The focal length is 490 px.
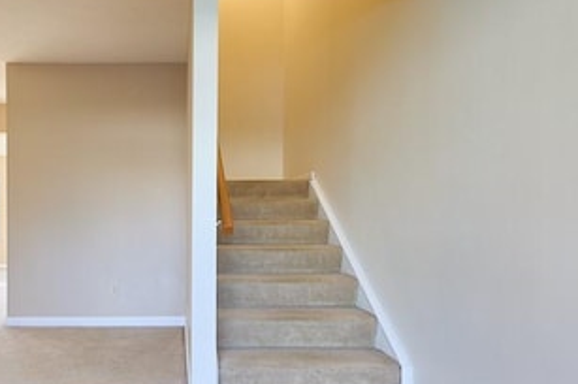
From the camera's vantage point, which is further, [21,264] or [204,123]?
[21,264]

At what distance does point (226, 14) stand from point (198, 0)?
123 inches

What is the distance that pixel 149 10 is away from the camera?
347cm

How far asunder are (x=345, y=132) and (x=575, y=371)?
236 cm

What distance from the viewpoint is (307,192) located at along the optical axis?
14.7ft

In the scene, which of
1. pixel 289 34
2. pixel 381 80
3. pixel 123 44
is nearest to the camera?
pixel 381 80

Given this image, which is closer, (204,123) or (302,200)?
(204,123)

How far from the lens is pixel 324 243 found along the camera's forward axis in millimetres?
3905

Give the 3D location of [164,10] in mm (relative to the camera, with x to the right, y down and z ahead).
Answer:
(-905, -1275, 3489)

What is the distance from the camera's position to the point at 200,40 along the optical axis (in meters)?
2.54

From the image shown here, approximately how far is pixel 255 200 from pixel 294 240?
0.56 m

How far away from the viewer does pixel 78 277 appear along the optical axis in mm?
4481

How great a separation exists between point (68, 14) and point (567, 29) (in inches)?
121

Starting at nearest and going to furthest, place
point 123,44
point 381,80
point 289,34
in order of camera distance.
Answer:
point 381,80, point 123,44, point 289,34

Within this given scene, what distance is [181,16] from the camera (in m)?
3.62

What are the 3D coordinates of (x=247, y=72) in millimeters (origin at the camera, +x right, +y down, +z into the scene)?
(-503, -1298, 5517)

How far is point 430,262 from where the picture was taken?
2555 millimetres

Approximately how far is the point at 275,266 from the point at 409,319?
115 centimetres

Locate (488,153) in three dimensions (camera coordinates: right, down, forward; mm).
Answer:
(773, -144, 2130)

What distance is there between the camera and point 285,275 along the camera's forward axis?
353 centimetres

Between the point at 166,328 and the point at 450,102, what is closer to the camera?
the point at 450,102

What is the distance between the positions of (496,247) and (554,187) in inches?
14.6

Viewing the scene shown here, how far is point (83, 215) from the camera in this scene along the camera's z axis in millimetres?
4549
